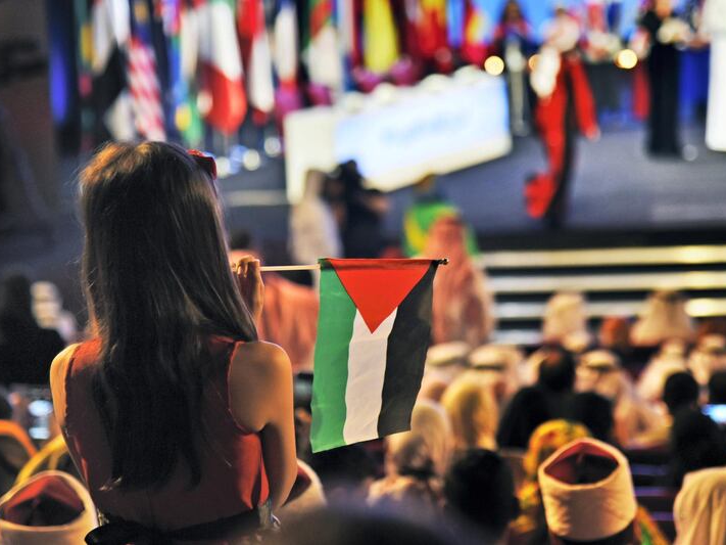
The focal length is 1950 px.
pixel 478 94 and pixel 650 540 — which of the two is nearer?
pixel 650 540

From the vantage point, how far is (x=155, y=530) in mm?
2971

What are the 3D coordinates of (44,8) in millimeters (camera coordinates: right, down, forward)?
(-2589, -2141, 15854)

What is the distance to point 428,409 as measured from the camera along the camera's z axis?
606 centimetres

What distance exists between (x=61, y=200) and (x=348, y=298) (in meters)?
12.8

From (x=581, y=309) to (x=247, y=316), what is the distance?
381 inches

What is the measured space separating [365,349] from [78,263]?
52cm

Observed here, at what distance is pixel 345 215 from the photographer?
42.7 feet

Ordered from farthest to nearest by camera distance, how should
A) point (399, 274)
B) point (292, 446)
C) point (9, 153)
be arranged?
point (9, 153), point (399, 274), point (292, 446)

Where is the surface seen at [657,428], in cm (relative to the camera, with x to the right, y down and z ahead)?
(130, 69, 866)

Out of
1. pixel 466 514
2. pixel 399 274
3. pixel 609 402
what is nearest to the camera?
pixel 399 274

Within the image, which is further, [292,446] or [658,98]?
[658,98]

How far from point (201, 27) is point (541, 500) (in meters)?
14.2

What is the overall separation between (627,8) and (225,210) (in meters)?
19.5

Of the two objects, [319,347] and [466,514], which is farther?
[466,514]

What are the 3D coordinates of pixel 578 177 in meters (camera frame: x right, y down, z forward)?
(2.13, -0.94, 19.34)

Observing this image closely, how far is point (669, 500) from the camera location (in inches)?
243

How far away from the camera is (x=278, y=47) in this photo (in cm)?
2007

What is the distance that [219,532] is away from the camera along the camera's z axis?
293 cm

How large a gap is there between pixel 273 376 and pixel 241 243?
7865 mm

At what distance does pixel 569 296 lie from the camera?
1255 cm

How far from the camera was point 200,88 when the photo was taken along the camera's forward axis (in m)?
18.8

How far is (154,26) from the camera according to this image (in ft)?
63.5
